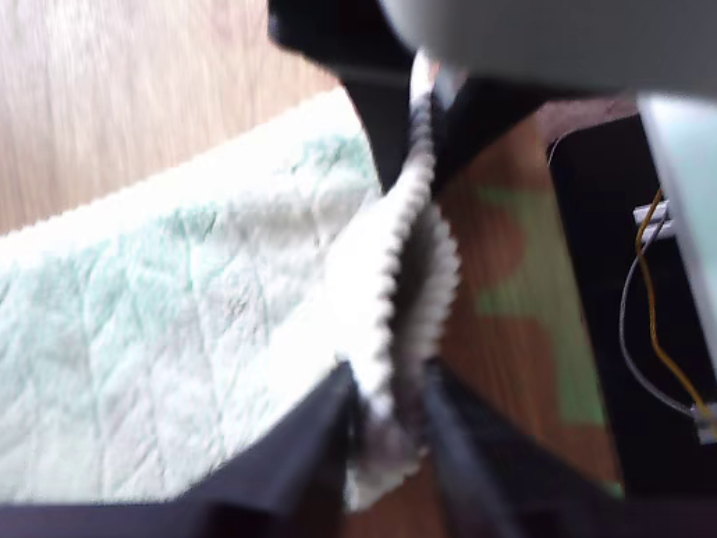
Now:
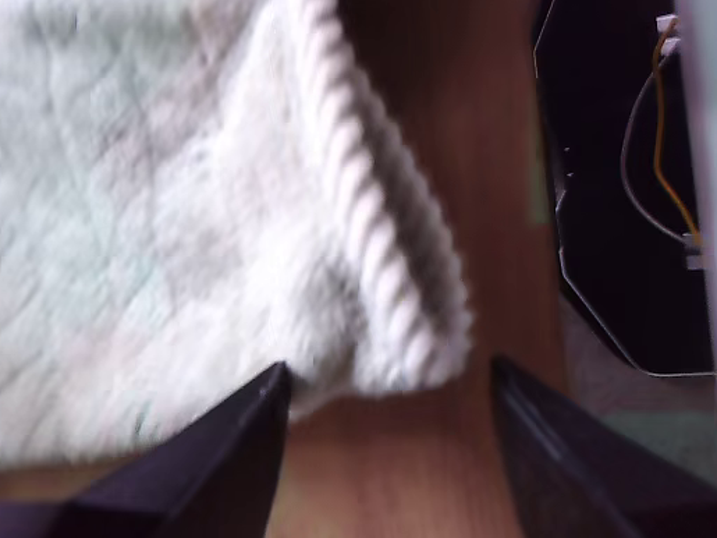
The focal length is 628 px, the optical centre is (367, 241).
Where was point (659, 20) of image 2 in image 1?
[635, 212]
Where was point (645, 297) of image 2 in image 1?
[664, 475]
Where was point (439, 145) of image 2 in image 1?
[502, 306]
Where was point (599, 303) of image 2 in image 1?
hidden
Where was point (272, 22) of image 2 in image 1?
[374, 217]
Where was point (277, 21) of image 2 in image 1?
[383, 216]
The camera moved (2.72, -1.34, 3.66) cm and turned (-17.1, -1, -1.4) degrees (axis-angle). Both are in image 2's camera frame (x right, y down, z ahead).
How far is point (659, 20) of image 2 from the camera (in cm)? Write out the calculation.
Match in image 1: (635, 212)
Lens distortion: small
Corrected for the turn = (635, 212) rotated by (17.1, 1, 1.4) degrees = (668, 22)
Shift in x = 668 - 659 = 9 px, too small to triangulate
Depth by eye ≈ 66.6 cm
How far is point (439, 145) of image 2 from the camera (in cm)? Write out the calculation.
Match in image 1: (502, 306)
Lens distortion: small
Corrected for the turn = (502, 306) rotated by (17.1, 1, 1.4) degrees = (516, 120)
Shift in x = 516 - 439 = 77 px
Pixels from centre = 516 - 367 = 149 px
Depth = (focal length × move right - pixels from centre × move ahead) / shift = (628 × 2.72 - 149 × 3.66) / 77 = (1708.16 - 545.34) / 77 = 1162.82 / 77 = 15.1 cm
